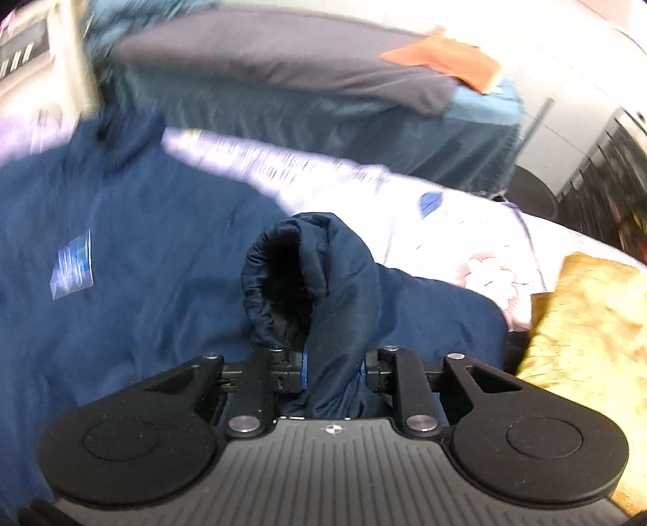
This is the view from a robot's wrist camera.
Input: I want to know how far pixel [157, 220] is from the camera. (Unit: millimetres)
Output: Its depth is about 216 millimetres.
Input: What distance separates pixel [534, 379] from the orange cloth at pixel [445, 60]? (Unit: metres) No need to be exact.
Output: About 0.70 metres apart.
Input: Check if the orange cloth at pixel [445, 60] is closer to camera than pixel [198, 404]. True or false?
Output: False.
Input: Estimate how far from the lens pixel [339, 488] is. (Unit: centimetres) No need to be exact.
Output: Its depth is about 4 centimetres.
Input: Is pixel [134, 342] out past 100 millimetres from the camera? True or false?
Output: True.
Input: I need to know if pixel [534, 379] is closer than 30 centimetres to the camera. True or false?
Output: True.
